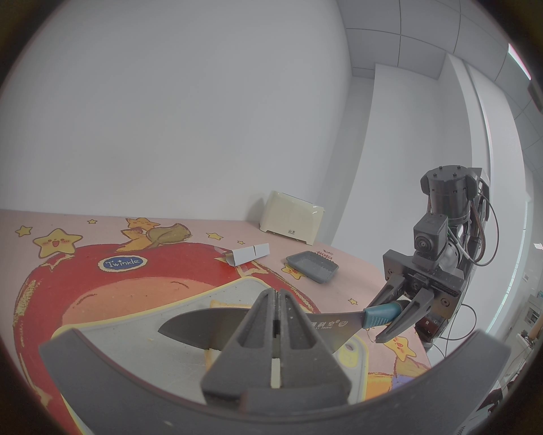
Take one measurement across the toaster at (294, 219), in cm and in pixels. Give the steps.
Physical span ≈ 23.3 cm
Endpoints: (264, 209), (318, 227)
Span in pixels = √((318 - 264)² + (227 - 209)²) = 57 px
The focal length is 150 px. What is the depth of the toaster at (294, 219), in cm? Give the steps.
Distance = focal length · physical span / span in pixels = 150 · 23.3 / 57 = 61.3 cm
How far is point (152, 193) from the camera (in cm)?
28.4
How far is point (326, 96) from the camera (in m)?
0.90
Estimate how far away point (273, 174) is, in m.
0.69
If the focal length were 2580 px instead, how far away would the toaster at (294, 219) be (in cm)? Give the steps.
Distance = focal length · physical span / span in pixels = 2580 · 23.3 / 57 = 1054.6 cm
